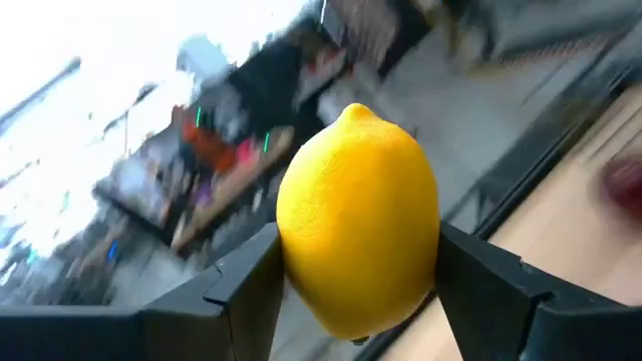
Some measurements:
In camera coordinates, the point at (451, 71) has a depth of 11ft.
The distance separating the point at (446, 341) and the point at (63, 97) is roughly 10ft.
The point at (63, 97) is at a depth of 8ft.
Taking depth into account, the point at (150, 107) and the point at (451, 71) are 9ft apart.
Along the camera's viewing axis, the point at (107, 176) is 8ft out.
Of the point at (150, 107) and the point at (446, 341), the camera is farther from the point at (150, 107).
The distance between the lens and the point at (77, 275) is 9ft.
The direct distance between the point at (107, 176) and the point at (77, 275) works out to 3ft.
